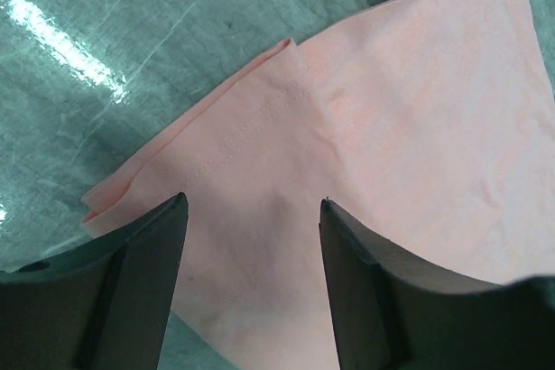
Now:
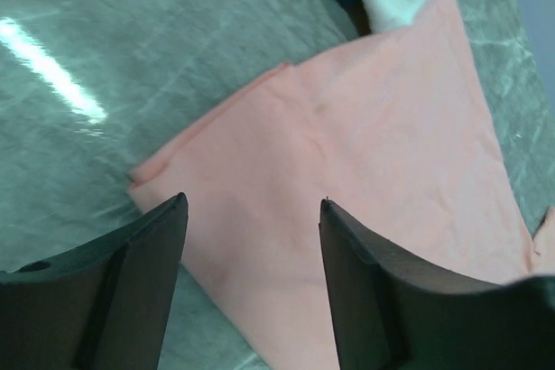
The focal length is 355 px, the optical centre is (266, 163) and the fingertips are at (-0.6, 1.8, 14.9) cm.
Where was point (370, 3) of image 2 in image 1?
out of view
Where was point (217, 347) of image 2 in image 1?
out of view
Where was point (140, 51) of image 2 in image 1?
[87, 38]
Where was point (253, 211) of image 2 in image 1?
[250, 233]
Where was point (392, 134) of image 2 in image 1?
[426, 120]
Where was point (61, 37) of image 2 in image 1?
out of view
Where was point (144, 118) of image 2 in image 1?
[102, 126]
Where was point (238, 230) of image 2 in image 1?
[233, 257]
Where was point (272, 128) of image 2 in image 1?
[271, 126]
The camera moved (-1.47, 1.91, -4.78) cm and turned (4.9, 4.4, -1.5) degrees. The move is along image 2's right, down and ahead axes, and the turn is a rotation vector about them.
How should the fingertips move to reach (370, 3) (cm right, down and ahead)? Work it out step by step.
In image 1: out of view, so can't triangulate
Depth by eye: about 22.9 cm
Right of the camera: about 6.8 cm
Down from the camera: about -10.5 cm
Offset = (right, down, depth) - fingertips = (6.8, -10.5, 22.9) - (-0.6, 1.8, 14.9) = (7.4, -12.3, 8.0) cm
Would closing now pinch that exact spot? no
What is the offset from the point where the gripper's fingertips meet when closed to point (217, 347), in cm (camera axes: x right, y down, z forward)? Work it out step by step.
In image 1: out of view, so can't triangulate
Depth by eye: about 22.6 cm
Right of the camera: about -3.1 cm
Down from the camera: about 11.9 cm
Offset = (right, down, depth) - fingertips = (-3.1, 11.9, 22.6) - (-0.6, 1.8, 14.9) = (-2.5, 10.1, 7.7) cm
Would closing now pinch that exact spot? no
